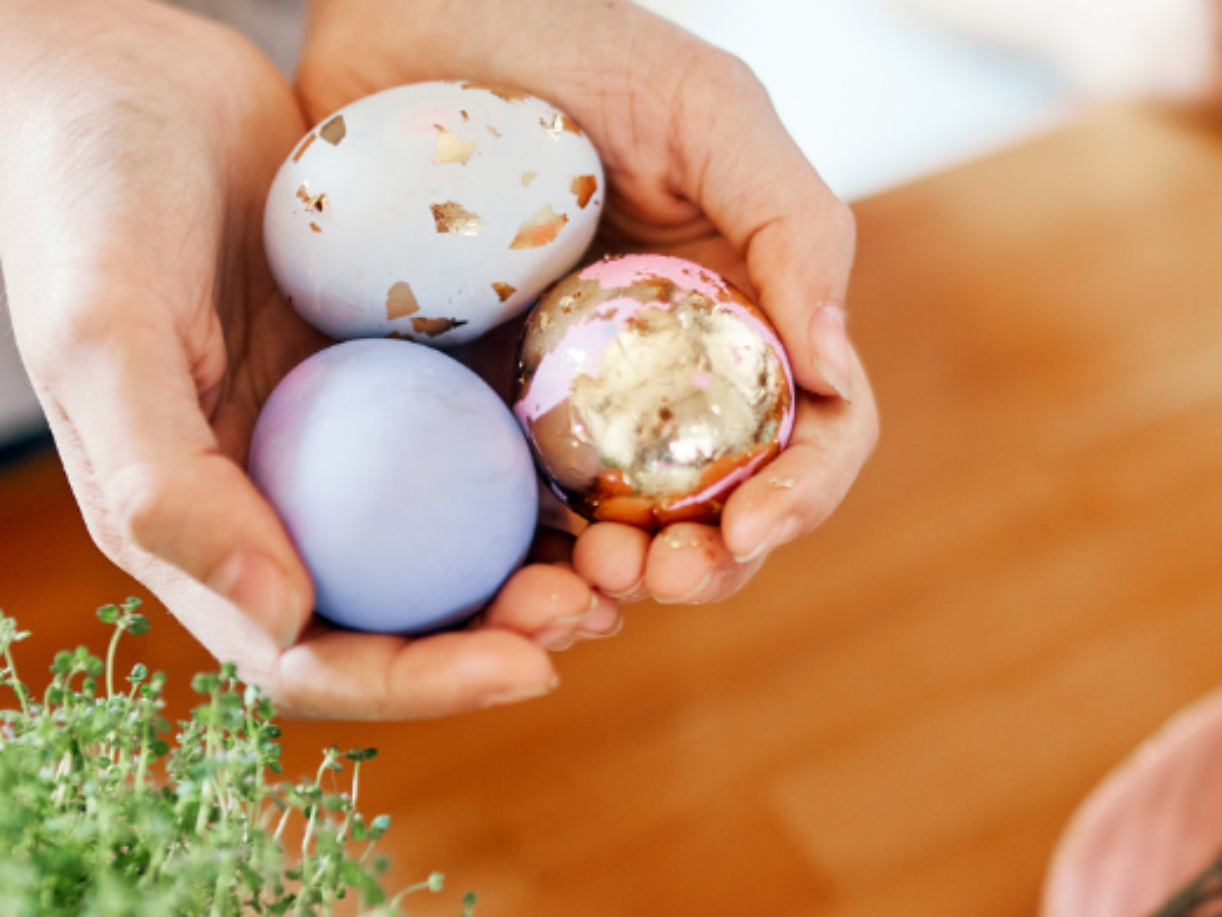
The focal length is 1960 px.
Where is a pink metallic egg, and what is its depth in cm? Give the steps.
Pixel: (652, 389)
Opposite edges: (532, 313), (767, 459)
Size in the image = √((767 − 532)² + (459 − 313)²) = 277 px
Physical size ≈ 4.4 cm
Depth = focal length × physical size / size in the image = 1960 × 4.4 / 277 = 31.1 cm
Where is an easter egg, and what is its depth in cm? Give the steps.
Pixel: (428, 212)
Opposite edges: (264, 255), (602, 170)
Size in the image = √((602 − 264)² + (255 − 170)²) = 349 px
Physical size ≈ 5.8 cm
Depth = focal length × physical size / size in the image = 1960 × 5.8 / 349 = 32.6 cm
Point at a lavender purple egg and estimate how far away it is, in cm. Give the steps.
Pixel: (395, 485)
Opposite edges: (313, 356), (475, 612)
Size in the image = √((475 − 313)² + (612 − 356)²) = 303 px
Physical size ≈ 4.5 cm
Depth = focal length × physical size / size in the image = 1960 × 4.5 / 303 = 29.1 cm
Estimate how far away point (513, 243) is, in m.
0.328
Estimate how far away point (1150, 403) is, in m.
0.430
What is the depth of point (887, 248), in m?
0.463
